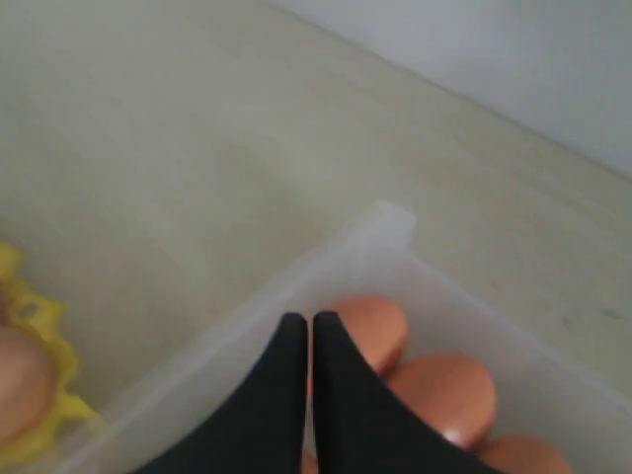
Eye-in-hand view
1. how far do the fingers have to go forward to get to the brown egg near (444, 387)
About 6.0 cm along the axis.
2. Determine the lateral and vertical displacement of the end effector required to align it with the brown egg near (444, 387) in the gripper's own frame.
Translate 5.4 cm right and 6.3 cm down.
